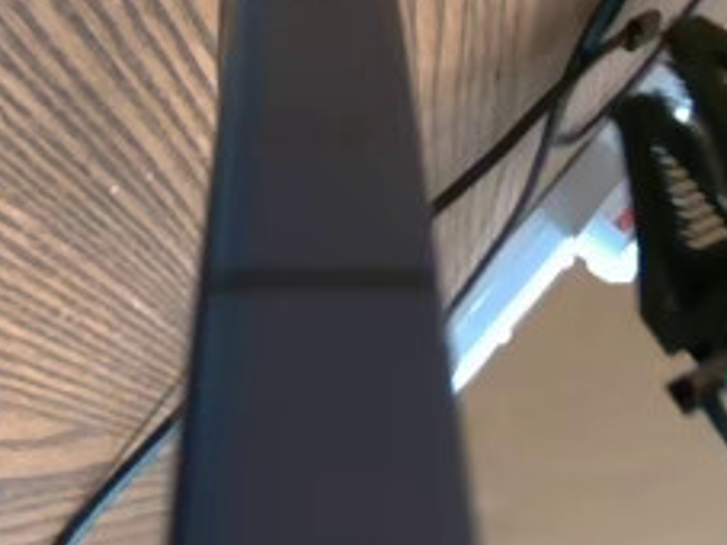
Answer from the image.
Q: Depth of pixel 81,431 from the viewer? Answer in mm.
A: Roughly 236 millimetres from the viewpoint.
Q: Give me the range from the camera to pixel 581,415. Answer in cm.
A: The depth is 92.8 centimetres.
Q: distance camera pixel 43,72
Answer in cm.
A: It's 13.9 centimetres away.
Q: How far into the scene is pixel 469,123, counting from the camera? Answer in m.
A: 0.331 metres.
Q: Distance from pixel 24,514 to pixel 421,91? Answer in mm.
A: Looks like 145 millimetres.
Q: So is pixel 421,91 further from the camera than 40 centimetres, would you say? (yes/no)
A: No.
